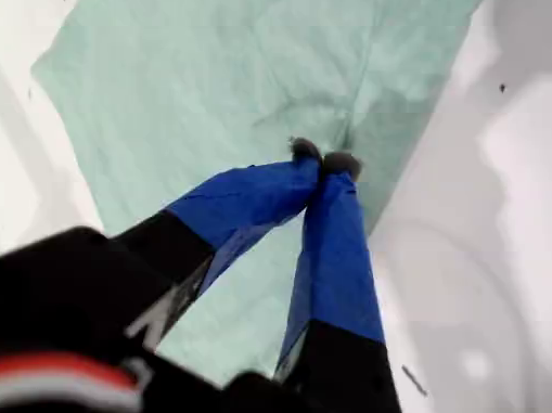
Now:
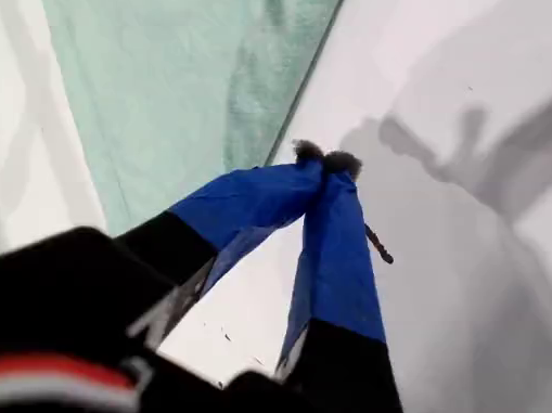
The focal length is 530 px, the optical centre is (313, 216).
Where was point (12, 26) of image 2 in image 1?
[25, 141]
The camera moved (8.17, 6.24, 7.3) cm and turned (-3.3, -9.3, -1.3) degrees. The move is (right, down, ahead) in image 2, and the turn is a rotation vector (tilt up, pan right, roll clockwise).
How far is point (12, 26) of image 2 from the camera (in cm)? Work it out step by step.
In image 1: (25, 141)
Lens distortion: small
Without the rotation = (25, 141) rotated by (3.3, 9.3, 1.3) degrees = (128, 111)
Shift in x = 128 - 12 = 116 px
Pixels from centre = 128 - 313 = -185 px
Depth = (focal length * move right - pixels from centre * move ahead) / shift = (530 * 8.17 - (-185) * 7.3) / 116 = (4330.1 - (-1350.5)) / 116 = 5680.6 / 116 = 49.0 cm
